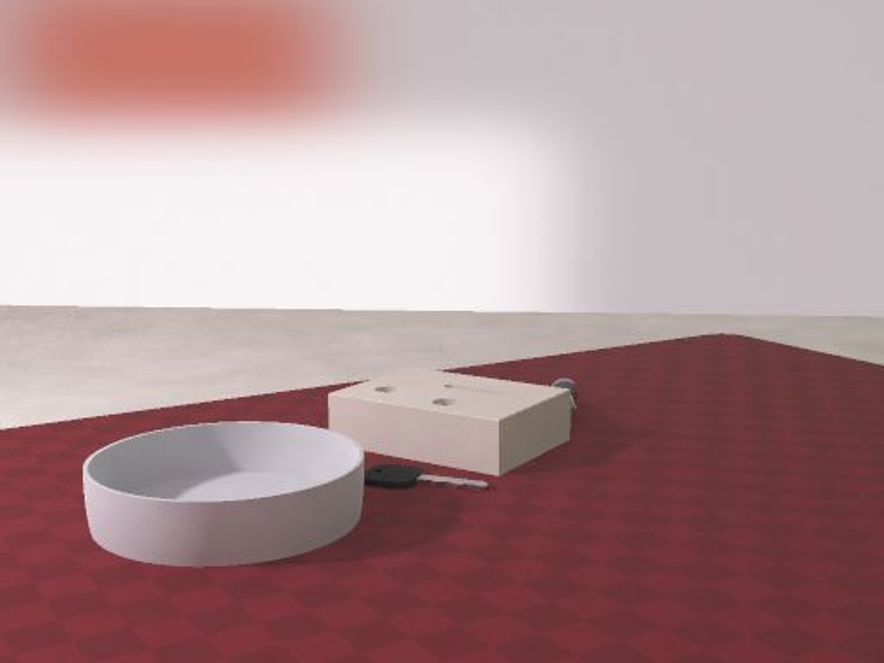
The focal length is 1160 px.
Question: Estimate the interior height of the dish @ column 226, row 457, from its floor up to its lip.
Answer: 22 mm

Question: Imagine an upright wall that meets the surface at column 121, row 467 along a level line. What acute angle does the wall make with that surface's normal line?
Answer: 88°

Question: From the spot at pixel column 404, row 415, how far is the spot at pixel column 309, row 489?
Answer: 121 mm

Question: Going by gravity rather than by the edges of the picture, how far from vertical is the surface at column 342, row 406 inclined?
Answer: 1°

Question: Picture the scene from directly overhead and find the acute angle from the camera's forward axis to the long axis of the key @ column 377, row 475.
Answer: 69°

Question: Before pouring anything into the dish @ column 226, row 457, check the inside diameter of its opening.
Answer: 104 mm

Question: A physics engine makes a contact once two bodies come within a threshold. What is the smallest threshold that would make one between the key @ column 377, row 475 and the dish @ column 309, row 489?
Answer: 12 mm

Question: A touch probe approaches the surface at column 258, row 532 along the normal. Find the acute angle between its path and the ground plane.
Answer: 3°

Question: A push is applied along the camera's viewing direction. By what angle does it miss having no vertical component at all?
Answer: 10°

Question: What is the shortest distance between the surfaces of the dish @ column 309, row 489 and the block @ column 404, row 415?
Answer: 49 mm

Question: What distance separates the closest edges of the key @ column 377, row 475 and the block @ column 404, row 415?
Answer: 17 mm

